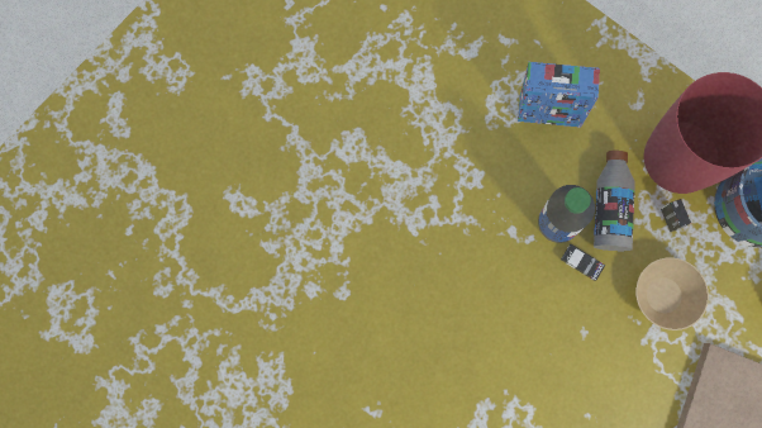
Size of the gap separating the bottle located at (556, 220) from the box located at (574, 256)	0.6 cm
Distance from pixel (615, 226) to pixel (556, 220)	11.7 cm
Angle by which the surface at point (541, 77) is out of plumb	90 degrees
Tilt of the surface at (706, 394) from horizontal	0 degrees
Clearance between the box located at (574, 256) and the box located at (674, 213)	10.9 cm
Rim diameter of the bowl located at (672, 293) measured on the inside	9.4 cm
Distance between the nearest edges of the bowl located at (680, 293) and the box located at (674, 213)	4.2 cm
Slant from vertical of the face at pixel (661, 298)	90 degrees
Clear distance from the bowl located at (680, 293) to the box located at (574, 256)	4.9 cm
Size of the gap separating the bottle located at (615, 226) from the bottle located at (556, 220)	1.7 cm
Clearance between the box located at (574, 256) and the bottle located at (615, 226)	1.3 cm
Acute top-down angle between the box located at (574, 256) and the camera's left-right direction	34 degrees
